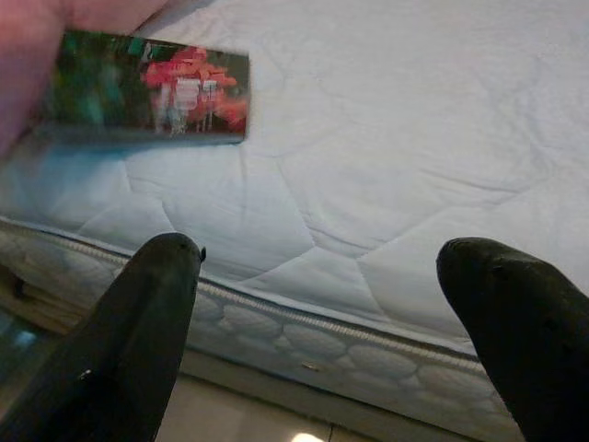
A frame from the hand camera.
Need depth of the point at column 417, row 354 from the camera.
0.329 m
Could you estimate how far the point at column 417, row 58 is from the camera?
0.430 m
Find the depth of the point at column 40, row 271.
0.487 m
camera to the point at column 387, row 83 distance pls
0.404 m
Guess how far the point at column 313, row 381 is from the lens.
0.478 m
